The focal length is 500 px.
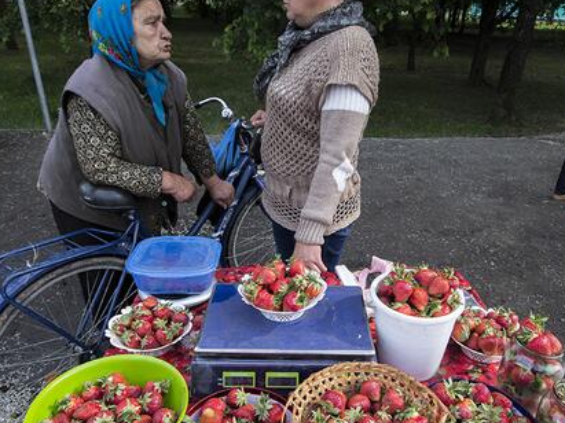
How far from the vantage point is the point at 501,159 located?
22.9 ft

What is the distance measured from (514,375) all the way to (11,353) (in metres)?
2.82

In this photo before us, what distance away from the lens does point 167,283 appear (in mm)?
1992

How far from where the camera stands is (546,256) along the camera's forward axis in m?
4.37

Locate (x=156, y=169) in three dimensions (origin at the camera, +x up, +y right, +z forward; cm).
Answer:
(19, -58, 232)

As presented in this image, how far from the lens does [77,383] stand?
4.97ft

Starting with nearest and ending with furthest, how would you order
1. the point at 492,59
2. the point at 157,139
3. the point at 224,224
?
the point at 157,139
the point at 224,224
the point at 492,59

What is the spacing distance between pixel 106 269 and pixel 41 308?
33 cm

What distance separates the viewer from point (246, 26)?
23.8ft

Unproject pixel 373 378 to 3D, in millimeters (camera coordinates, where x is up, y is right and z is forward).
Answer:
(-486, 265, 1416)

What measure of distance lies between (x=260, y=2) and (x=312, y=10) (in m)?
5.68

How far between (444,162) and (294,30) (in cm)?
520

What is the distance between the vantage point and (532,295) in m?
3.77

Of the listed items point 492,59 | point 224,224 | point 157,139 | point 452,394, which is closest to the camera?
point 452,394

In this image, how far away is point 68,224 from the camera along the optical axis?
2.56 meters

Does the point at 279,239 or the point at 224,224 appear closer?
the point at 279,239

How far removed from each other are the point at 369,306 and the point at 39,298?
4.98 ft

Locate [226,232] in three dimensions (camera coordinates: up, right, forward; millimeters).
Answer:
(-144, -365, 3289)

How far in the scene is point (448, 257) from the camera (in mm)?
4307

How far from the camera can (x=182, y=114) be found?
8.83 ft

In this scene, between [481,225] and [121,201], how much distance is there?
12.5ft

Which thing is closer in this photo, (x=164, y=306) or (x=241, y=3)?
(x=164, y=306)

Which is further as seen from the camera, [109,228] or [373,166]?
[373,166]
